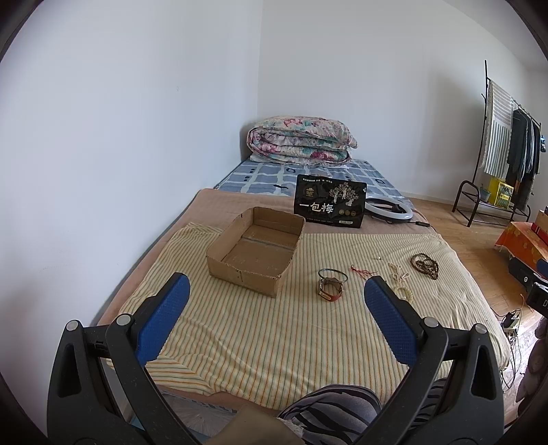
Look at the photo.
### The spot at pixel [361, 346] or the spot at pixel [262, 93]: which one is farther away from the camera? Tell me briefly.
It's the spot at pixel [262, 93].

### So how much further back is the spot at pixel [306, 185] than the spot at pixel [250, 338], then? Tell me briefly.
That's about 354 mm.

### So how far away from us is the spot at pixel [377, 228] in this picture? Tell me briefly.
It's about 677 mm away.

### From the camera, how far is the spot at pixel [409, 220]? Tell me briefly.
I'd estimate 726 mm.

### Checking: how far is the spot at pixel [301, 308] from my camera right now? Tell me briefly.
That's 391 mm.

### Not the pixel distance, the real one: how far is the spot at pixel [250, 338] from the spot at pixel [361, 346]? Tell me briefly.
roughly 201 mm

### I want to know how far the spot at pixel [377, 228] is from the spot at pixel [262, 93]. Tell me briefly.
Looks like 1530 mm.

